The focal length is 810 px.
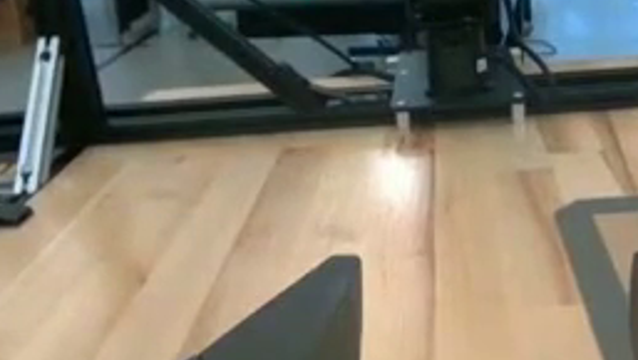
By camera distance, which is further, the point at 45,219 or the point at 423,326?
the point at 45,219

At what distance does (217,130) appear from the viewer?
788mm

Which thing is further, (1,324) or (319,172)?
(319,172)

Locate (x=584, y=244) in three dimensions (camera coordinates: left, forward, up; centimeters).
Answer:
(-16.8, 49.3, -4.1)

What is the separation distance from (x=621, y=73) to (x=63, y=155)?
1.772ft

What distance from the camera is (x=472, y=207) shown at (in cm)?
56.6

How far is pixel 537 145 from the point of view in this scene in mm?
662

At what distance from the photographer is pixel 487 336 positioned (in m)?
0.42

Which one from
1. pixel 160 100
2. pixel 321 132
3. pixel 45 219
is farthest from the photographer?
pixel 160 100

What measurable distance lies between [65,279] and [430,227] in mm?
240

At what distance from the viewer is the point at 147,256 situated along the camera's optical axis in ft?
1.85

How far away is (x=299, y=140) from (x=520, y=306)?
347mm

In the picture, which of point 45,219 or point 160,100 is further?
point 160,100

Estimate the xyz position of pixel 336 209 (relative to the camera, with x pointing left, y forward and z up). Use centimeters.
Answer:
(-1.5, 59.3, -2.1)

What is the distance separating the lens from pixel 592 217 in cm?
52.8

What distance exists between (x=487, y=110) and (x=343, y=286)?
2.157 ft

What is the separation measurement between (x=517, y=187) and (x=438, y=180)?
6.5 centimetres

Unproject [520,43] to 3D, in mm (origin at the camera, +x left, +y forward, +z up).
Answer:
(-197, 765, 133)

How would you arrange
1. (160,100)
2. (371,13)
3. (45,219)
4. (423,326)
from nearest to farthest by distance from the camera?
(423,326)
(45,219)
(160,100)
(371,13)

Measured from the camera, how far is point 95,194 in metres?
0.68

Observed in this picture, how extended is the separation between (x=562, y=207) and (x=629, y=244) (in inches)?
2.73

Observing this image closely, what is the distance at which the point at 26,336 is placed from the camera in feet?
1.60

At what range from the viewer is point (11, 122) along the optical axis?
83.6 cm
